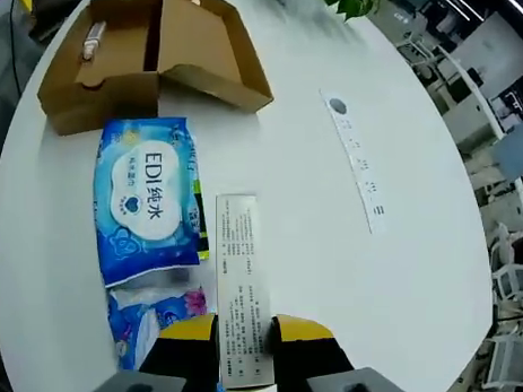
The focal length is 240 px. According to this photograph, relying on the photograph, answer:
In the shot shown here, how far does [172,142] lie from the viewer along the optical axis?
9.80 inches

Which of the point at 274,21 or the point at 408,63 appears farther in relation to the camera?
the point at 408,63

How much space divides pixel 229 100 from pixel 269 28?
34.2cm

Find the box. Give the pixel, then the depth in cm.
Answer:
[138, 52], 32.7 cm

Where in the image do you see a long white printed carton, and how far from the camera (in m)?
(243,284), 0.117 m

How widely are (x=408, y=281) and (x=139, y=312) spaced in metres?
0.400

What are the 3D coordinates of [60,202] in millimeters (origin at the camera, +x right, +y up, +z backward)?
(-241, -3, -212)

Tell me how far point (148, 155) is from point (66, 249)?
0.146m

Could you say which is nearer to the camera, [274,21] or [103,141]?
[103,141]

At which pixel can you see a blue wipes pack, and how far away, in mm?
(145, 210), 213 mm

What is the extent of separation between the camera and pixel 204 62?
294 millimetres

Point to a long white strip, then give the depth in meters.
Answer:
[359,159], 0.387 meters

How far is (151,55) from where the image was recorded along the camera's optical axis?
1.085ft

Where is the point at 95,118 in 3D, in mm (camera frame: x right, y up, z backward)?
(-209, 103, -240)

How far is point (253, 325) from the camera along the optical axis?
10.4 cm

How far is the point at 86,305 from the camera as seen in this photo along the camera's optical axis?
186 millimetres

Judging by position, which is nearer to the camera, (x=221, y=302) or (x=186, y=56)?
(x=221, y=302)

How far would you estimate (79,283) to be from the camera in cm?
19.2

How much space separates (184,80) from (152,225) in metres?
0.162

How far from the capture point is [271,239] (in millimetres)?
285

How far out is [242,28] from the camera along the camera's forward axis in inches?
14.43
